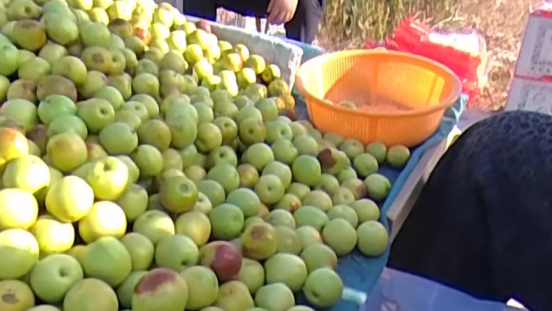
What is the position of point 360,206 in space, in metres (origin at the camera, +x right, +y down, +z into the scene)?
(0.102, 0.061, 0.624)

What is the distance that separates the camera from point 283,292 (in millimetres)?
460

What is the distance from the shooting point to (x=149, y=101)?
64.9cm

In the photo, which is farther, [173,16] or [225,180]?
[173,16]

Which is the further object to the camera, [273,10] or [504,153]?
[273,10]

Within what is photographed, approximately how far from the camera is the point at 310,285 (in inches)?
18.90

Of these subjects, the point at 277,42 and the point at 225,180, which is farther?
the point at 277,42

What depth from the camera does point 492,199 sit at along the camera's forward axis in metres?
0.611

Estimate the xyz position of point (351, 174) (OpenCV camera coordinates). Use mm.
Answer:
(101, 26, 694)

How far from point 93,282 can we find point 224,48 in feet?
2.333

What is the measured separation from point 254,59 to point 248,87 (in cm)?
6.8

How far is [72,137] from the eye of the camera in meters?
0.487

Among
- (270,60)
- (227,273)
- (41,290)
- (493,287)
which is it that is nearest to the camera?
(41,290)

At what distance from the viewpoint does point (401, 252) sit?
770mm

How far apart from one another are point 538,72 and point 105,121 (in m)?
1.926

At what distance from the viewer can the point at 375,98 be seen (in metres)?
0.993

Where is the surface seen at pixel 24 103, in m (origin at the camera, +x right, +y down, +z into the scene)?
(-0.265, -0.054, 0.547)

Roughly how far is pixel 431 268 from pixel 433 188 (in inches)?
4.56

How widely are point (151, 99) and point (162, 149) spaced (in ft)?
0.384

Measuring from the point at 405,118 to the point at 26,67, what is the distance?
0.503m

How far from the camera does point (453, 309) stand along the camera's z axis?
701 mm

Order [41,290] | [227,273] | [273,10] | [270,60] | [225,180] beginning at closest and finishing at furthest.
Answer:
[41,290] → [227,273] → [225,180] → [270,60] → [273,10]

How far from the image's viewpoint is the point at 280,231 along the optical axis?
0.528 m
